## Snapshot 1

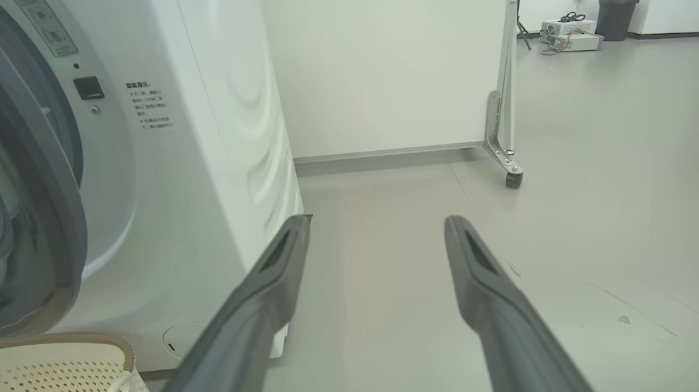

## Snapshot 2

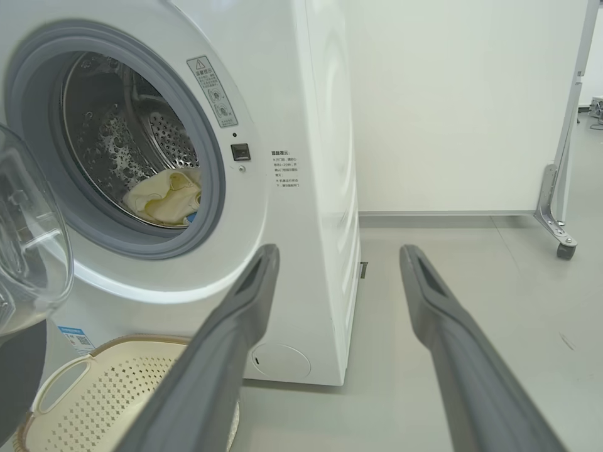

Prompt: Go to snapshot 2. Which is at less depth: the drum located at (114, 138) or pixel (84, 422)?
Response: That's pixel (84, 422).

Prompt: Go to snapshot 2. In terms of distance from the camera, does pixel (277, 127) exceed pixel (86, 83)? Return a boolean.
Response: false

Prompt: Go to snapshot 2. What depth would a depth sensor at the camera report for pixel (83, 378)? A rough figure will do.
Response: The depth is 553 millimeters.

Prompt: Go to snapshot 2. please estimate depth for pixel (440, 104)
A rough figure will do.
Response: I'd estimate 918 millimeters.

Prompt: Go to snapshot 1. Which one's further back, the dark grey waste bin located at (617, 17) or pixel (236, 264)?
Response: The dark grey waste bin located at (617, 17), by depth.

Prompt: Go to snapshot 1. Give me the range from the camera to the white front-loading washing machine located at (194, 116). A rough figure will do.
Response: Around 360 millimeters.

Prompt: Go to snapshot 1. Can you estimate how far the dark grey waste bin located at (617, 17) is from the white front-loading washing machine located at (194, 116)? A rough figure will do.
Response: approx 4093 millimeters

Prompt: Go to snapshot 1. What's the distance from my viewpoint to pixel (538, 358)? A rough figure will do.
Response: Estimated at 64 millimeters.

